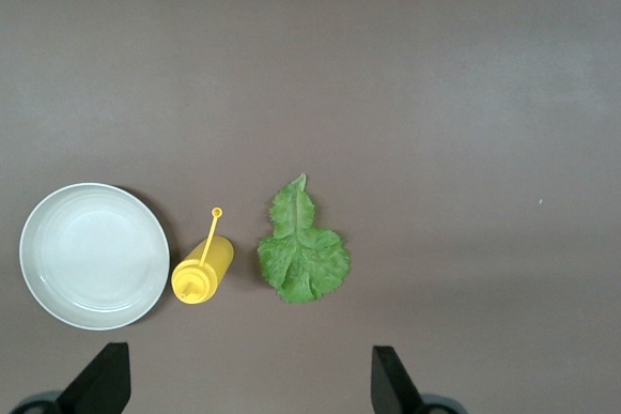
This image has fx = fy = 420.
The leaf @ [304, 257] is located 15 inches from the end effector's fingertips.
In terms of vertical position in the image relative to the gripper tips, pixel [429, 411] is further down.
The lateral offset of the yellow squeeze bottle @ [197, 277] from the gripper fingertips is 3 inches to the left.
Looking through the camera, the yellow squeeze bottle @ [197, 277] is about 16 inches away.
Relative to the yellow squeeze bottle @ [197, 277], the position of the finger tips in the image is lower.
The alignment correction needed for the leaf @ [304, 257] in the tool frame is 2 inches to the right and 2 inches down.
